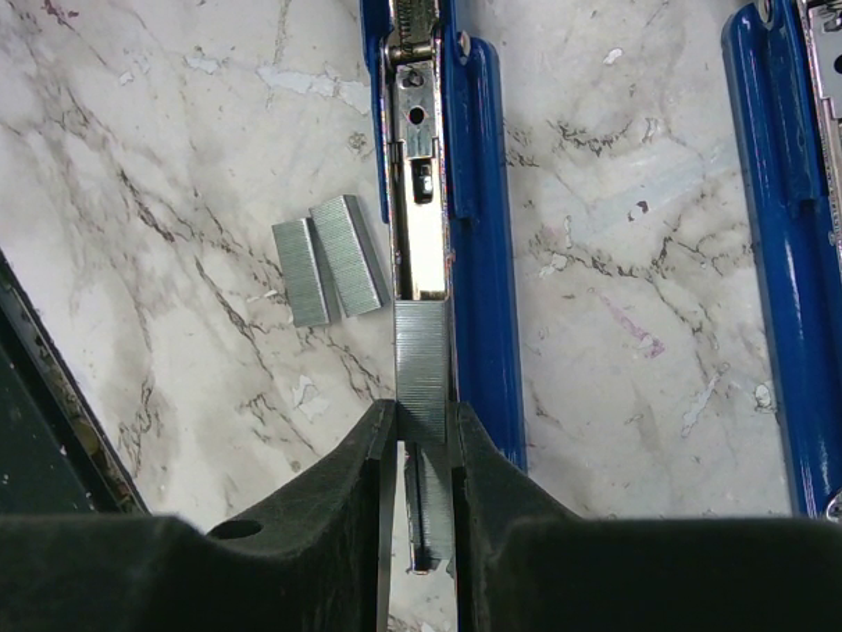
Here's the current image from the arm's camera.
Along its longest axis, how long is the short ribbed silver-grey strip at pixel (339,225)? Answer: close to 3.5 cm
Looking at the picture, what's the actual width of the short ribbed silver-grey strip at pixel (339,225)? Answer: roughly 1.5 cm
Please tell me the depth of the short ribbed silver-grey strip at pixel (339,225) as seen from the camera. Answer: 17.9 cm from the camera.
